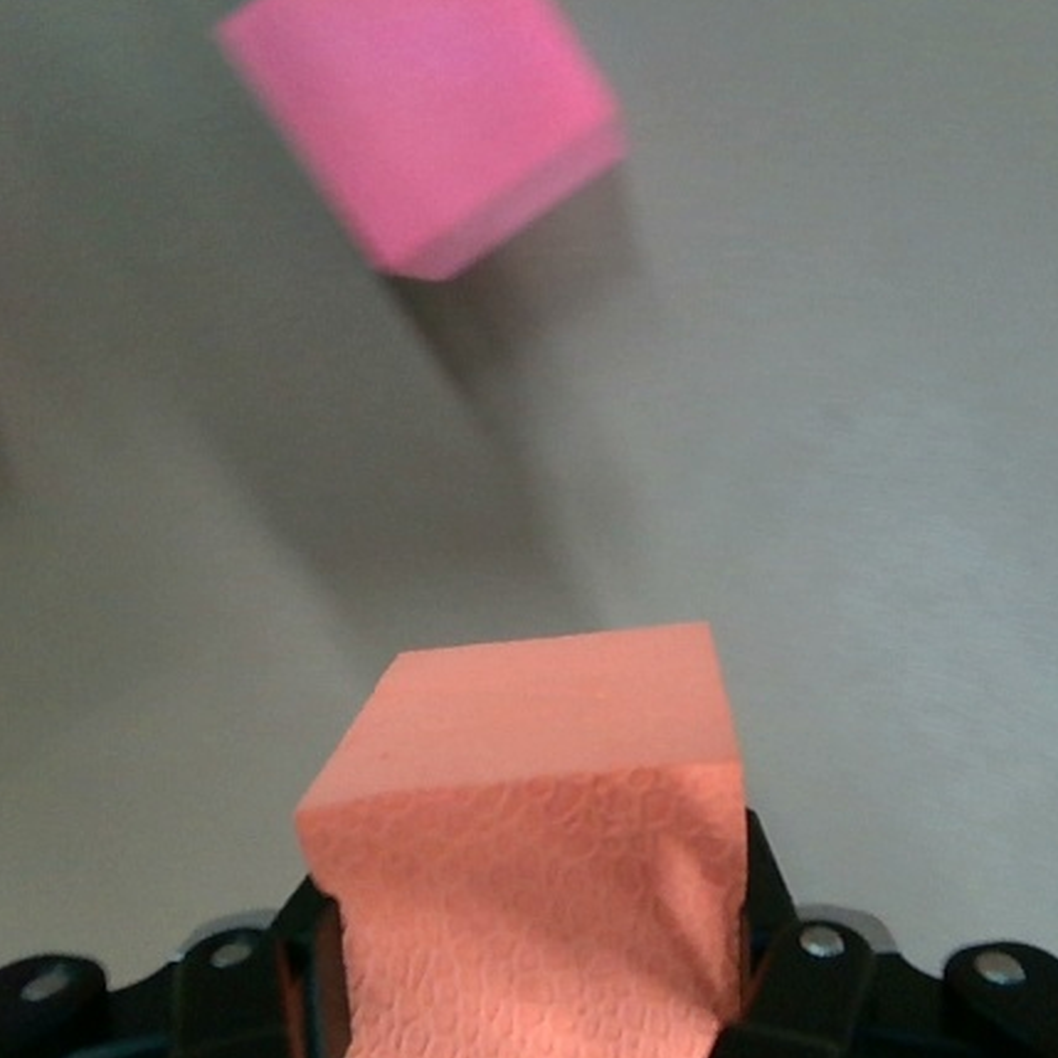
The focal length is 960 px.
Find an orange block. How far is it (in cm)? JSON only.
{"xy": [521, 827], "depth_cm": 12.2}
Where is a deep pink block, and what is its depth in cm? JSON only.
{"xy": [410, 57], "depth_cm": 19.3}
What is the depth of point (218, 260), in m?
0.261
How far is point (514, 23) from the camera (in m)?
0.192
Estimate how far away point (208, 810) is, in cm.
29.0
